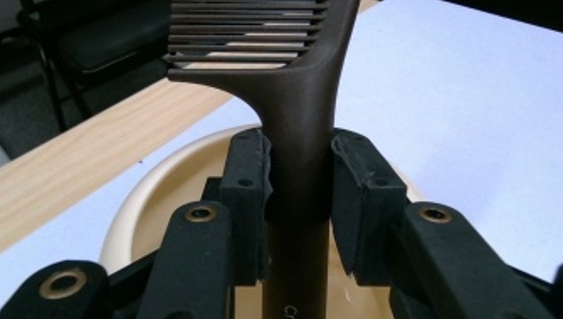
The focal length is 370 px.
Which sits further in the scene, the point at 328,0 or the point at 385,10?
the point at 385,10

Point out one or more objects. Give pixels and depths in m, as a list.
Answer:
- dark brown comb (298,101): 0.097 m

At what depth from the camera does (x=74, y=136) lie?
298mm

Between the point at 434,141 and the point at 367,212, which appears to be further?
the point at 434,141

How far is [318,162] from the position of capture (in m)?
0.101

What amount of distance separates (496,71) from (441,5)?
0.475ft

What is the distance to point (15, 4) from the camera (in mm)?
1243

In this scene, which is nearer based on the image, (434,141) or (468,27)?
(434,141)

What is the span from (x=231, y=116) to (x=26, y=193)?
158 mm

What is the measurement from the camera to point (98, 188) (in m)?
0.258

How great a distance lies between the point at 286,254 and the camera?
0.334 ft

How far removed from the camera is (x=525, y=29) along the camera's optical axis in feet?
1.311

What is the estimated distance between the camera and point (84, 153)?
283 millimetres

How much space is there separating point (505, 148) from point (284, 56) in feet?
0.761

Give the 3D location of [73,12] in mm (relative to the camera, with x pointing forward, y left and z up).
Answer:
(909, 530, 375)

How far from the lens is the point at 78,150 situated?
0.286 meters

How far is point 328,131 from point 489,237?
164 millimetres

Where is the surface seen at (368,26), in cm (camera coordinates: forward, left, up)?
(39.7, -9.5, 14.5)
